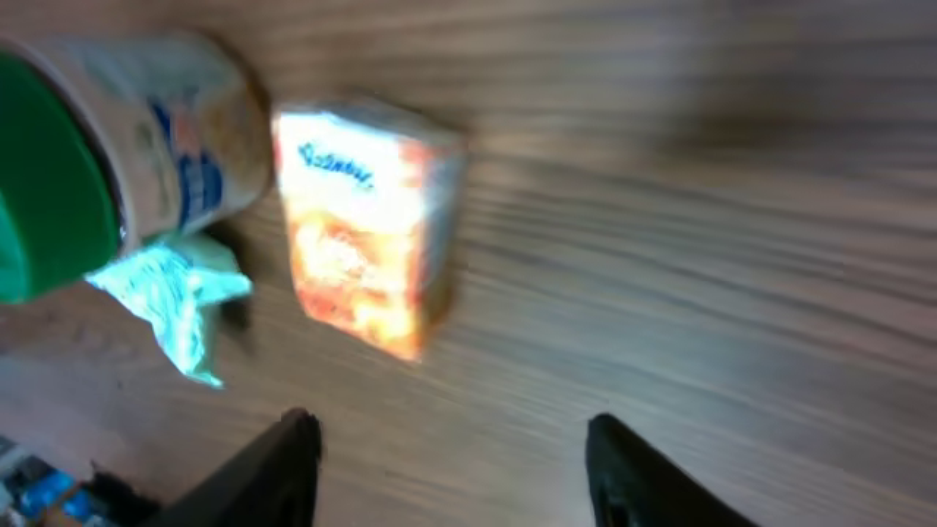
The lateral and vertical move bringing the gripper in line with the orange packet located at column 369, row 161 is 2.5 centimetres left and 4.3 centimetres up.
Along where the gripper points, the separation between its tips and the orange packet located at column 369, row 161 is 5.5 centimetres.
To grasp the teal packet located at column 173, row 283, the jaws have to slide left.
